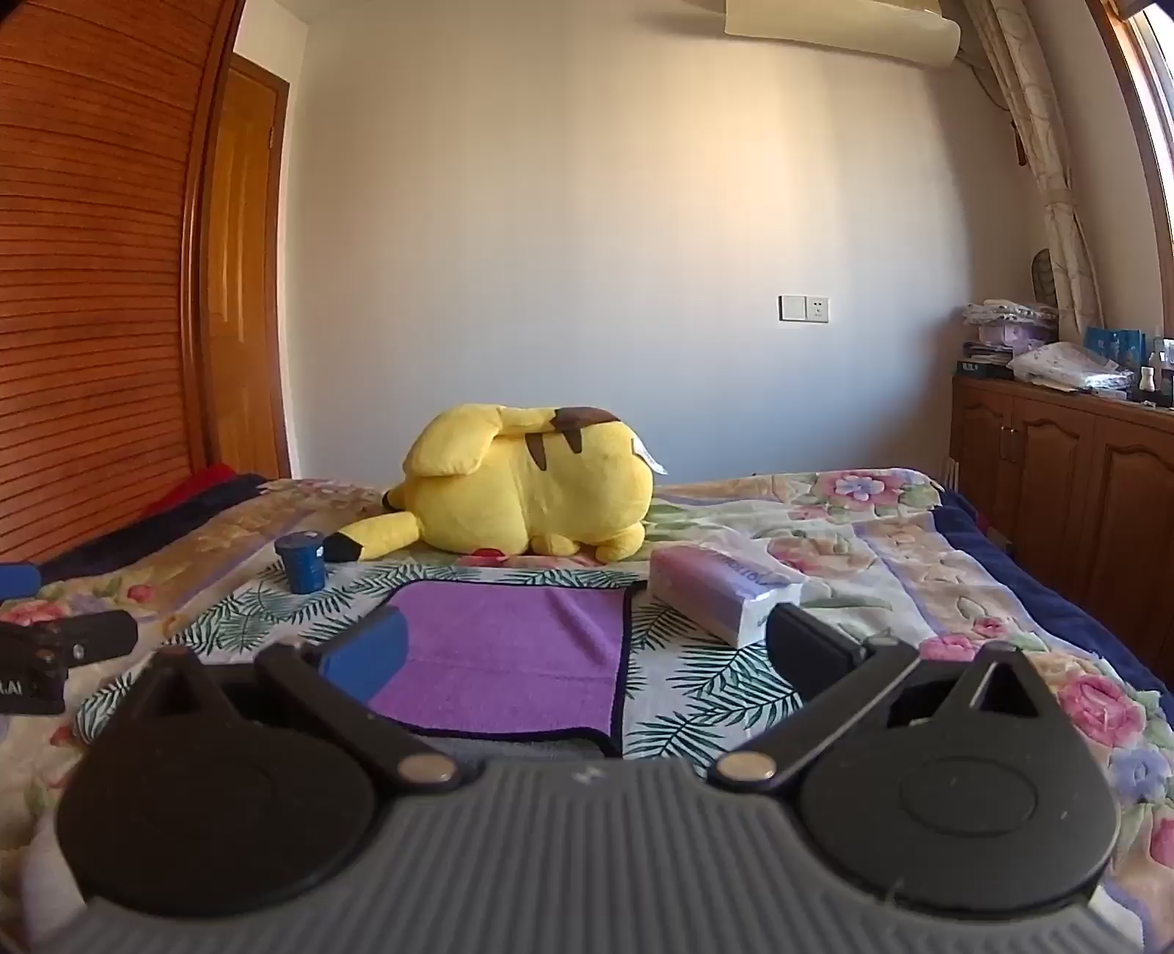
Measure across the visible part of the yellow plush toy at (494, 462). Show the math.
Real size: about 21.5 cm
Opposite edges: (494, 405), (494, 549)
Size in pixels = 549 - 405 = 144 px
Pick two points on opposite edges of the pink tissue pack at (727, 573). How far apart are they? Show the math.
Real size: about 10.3 cm
Opposite edges: (695, 623), (749, 540)
Size in pixels = sqrt((749 - 695)^2 + (623 - 540)^2) = 99 px
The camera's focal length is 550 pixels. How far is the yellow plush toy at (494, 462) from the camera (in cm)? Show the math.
Distance = focal length * real size / size in pixels = 550 * 21.5 / 144 = 82.1 cm
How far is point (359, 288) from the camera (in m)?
1.763
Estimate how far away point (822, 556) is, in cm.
73.0
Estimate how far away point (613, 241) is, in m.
1.639
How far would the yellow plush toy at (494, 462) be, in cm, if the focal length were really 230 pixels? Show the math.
Distance = focal length * real size / size in pixels = 230 * 21.5 / 144 = 34.3 cm
